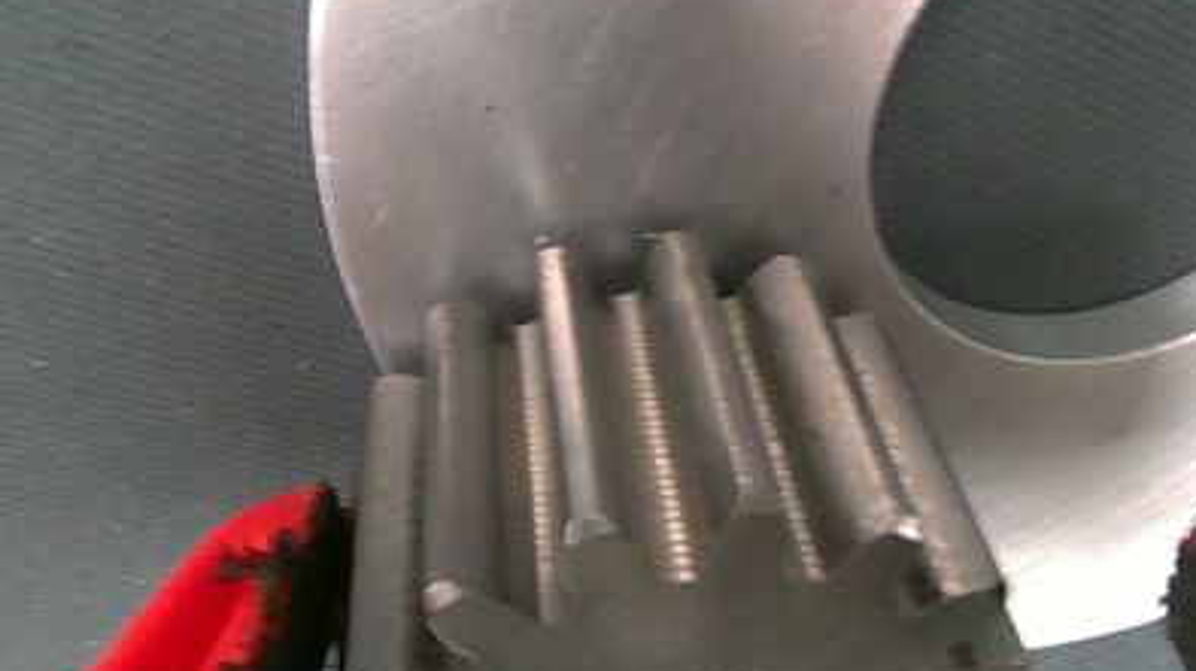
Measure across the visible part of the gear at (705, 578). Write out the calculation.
Real size ≈ 4.4 cm
Edges: (355, 556), (1004, 597)
Size in the image = √((1004 - 355)² + (597 - 556)²) = 650 px
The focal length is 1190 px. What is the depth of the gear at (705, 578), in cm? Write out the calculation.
Distance = focal length × real size / size in the image = 1190 × 4.4 / 650 = 8.1 cm
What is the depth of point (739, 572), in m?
0.074
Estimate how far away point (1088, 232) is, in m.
0.116
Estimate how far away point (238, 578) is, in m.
0.080
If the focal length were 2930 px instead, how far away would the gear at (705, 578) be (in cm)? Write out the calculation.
Distance = focal length × real size / size in the image = 2930 × 4.4 / 650 = 19.8 cm
